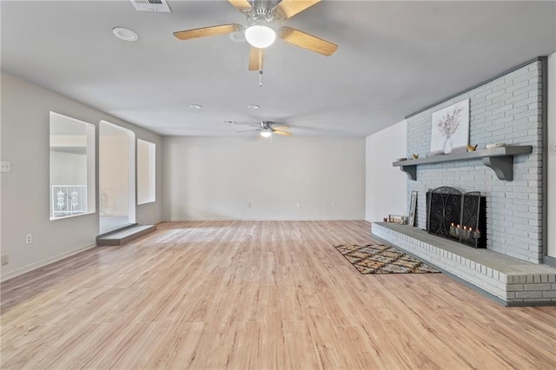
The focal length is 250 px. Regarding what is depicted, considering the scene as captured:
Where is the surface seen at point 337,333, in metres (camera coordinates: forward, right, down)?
(2.04, 0.49, 1.21)

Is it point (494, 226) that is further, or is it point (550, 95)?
point (494, 226)

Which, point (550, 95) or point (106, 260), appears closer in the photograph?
point (550, 95)

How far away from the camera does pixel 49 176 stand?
12.4 ft

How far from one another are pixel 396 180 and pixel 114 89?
5944 millimetres

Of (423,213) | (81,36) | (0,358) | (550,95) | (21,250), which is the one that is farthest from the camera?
(423,213)

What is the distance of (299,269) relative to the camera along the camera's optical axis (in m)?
3.50

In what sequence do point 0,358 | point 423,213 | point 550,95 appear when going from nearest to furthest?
point 0,358 < point 550,95 < point 423,213

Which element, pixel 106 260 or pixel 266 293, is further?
pixel 106 260

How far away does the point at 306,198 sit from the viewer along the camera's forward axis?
7.91m

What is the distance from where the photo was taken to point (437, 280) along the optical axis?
3.15m

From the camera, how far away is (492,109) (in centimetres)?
339

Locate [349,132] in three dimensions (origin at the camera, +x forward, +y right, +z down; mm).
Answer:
(7102, 2046, -1500)

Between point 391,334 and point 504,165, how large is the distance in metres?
2.59

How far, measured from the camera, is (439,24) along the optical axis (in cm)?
216

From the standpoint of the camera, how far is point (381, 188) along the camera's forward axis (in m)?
6.83

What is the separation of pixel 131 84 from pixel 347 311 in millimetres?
3954

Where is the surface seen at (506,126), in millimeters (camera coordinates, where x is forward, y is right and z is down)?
(3201, 2934, -754)

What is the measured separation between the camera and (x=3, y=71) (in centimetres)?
307

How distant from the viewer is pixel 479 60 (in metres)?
2.84

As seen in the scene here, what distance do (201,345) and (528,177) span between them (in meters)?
3.89

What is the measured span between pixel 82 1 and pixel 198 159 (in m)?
6.05

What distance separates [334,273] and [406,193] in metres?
3.18
